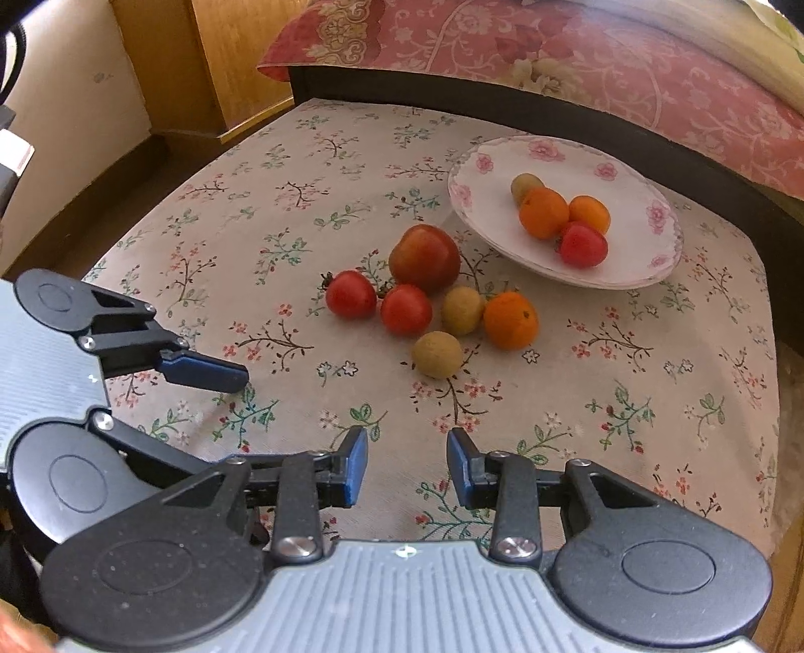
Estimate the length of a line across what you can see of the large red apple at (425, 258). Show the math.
Physical span ≈ 4.2 cm
Opposite edges: (395, 246), (459, 271)
Span in the image = √((459 - 395)² + (271 - 246)²) = 69 px
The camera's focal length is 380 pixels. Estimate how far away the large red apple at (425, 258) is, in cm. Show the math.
Distance = focal length × physical span / span in the image = 380 × 4.2 / 69 = 23.1 cm
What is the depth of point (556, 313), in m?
0.223
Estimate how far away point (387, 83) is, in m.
0.373
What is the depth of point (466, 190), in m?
0.262
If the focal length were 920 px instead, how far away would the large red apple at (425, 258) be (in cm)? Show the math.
Distance = focal length × physical span / span in the image = 920 × 4.2 / 69 = 56.0 cm
